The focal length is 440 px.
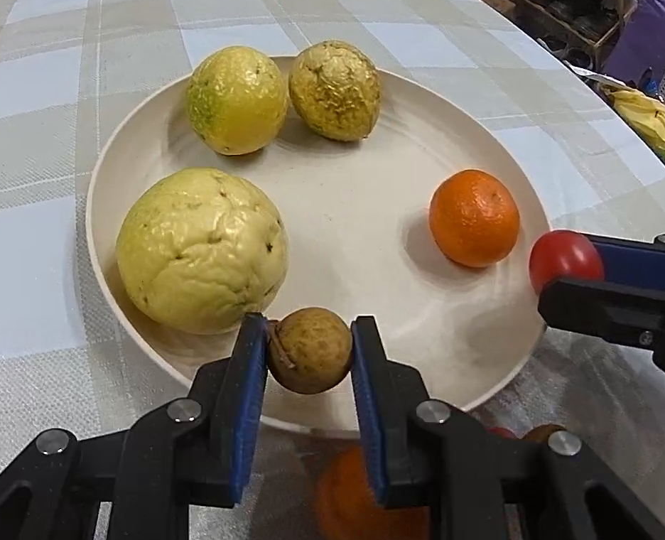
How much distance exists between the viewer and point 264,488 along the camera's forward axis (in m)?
0.137

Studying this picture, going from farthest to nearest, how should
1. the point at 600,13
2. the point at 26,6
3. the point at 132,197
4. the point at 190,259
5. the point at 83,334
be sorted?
the point at 600,13
the point at 26,6
the point at 132,197
the point at 83,334
the point at 190,259

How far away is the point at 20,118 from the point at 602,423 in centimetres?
35.5

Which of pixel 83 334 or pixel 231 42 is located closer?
pixel 83 334

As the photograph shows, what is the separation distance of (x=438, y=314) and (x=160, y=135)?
155 millimetres

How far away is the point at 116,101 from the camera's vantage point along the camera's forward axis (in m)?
0.220

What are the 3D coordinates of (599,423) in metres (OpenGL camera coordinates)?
(0.131, -0.079, -0.176)

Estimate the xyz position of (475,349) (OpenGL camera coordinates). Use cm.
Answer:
(6.1, -3.5, -17.9)

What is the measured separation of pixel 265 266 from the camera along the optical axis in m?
0.133

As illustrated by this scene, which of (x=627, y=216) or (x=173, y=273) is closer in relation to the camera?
(x=173, y=273)

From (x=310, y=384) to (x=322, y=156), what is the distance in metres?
0.142

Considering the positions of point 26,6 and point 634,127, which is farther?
point 634,127

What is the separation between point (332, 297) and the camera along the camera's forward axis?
18.0 cm

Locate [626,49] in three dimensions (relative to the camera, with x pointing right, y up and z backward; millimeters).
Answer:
(1027, 706, -1101)

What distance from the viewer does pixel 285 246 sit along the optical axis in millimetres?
144

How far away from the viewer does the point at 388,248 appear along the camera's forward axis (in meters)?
0.201

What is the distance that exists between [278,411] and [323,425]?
0.016 metres

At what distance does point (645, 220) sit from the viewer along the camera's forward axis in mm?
277

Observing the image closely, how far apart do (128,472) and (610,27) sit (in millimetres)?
1815

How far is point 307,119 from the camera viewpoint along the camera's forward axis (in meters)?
0.219

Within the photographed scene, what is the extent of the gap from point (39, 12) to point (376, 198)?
32.5 cm

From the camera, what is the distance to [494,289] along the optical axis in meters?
0.199

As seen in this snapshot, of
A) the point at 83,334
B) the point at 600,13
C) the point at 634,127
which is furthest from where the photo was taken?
the point at 600,13
